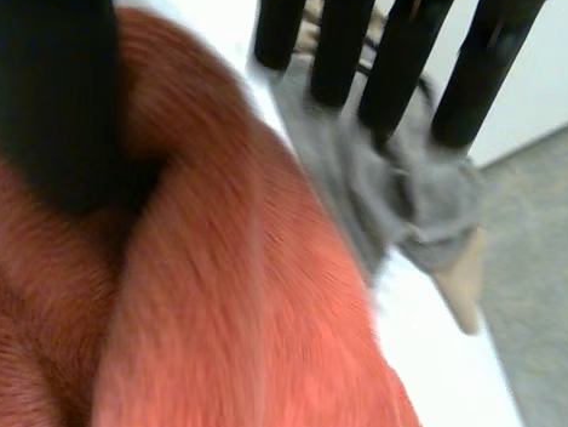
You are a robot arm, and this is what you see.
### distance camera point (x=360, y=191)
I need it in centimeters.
I'd say 41.2 centimeters.

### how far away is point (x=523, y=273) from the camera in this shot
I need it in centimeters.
74.4 centimeters, roughly.

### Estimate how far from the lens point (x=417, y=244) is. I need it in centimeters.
Estimated at 50.9 centimeters.

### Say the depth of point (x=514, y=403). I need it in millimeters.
That's 648 millimeters.

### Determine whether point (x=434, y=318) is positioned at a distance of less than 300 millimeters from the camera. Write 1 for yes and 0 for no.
0

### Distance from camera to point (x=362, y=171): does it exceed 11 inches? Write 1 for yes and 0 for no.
1

